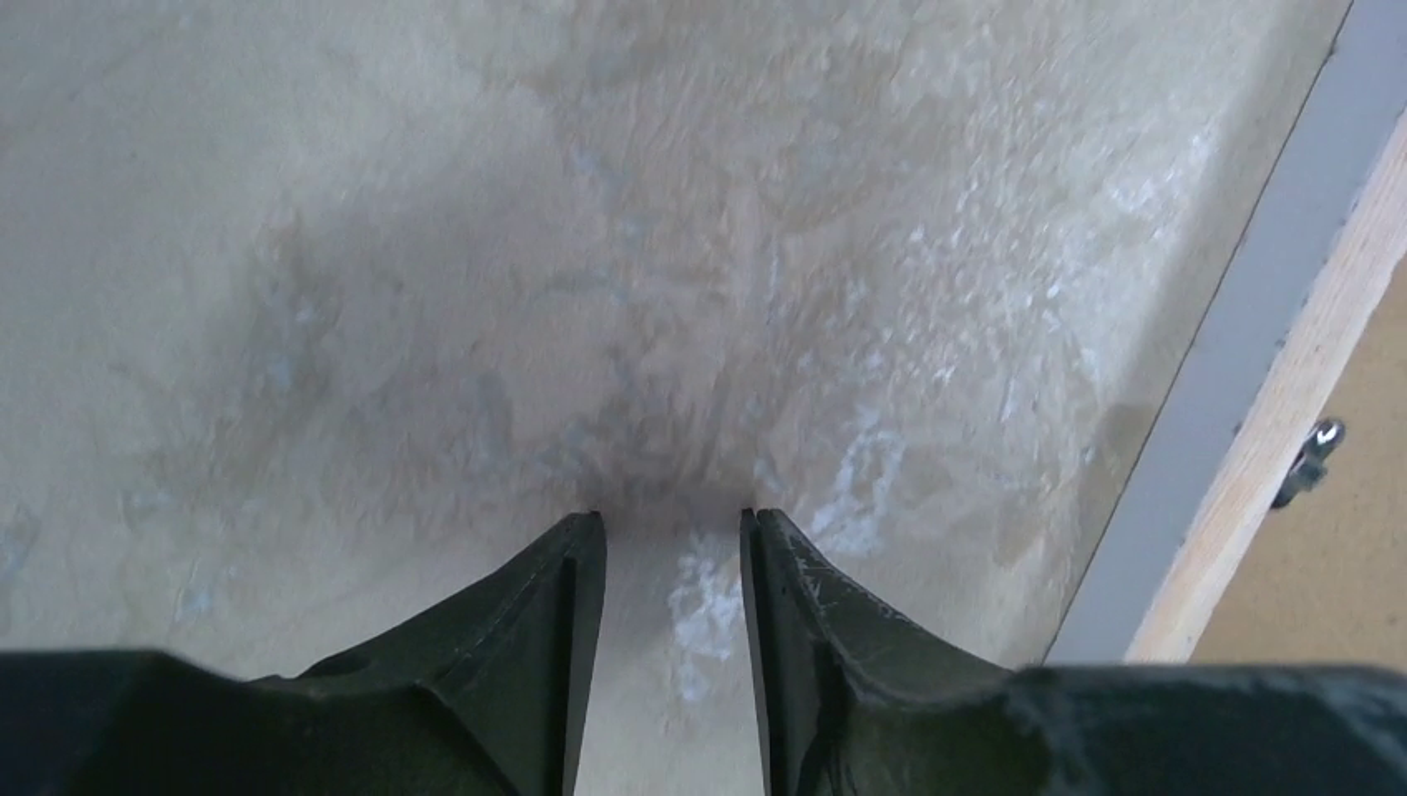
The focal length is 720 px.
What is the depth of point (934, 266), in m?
0.14
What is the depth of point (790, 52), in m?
0.13
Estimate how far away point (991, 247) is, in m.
0.14
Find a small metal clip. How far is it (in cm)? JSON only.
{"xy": [1326, 438], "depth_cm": 16.2}
